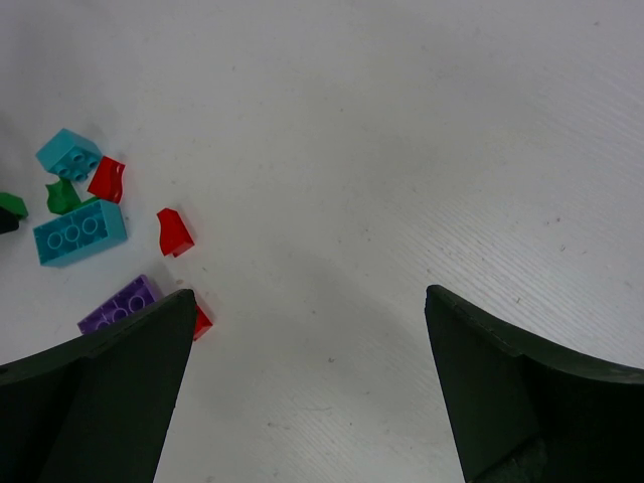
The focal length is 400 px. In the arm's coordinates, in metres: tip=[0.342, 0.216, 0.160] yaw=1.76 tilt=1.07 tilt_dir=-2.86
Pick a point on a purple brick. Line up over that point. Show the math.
Purple brick: pixel (139, 294)
Where the gripper would land: (351, 306)
Gap right in the picture ≈ -0.153 m
Gap up in the picture ≈ 0.011 m
Picture right, in the arm's axes = (cos(yaw), sin(yaw)) = (cos(1.76), sin(1.76)) = (-0.188, 0.982)
Picture up, in the arm's axes = (-sin(yaw), cos(yaw)) = (-0.982, -0.188)
Move = gap right × picture right + gap up × picture up = -0.153 × (-0.188, 0.982) + 0.011 × (-0.982, -0.188) = (0.018, -0.152) m
Goal = tip + move = (0.342, 0.216) + (0.018, -0.152) = (0.360, 0.064) m
Length of the move = √(0.018² + (-0.152)²) = 0.153 m
Lined up before the move (within 0.02 m)? 0.153 ≥ 0.02, so no
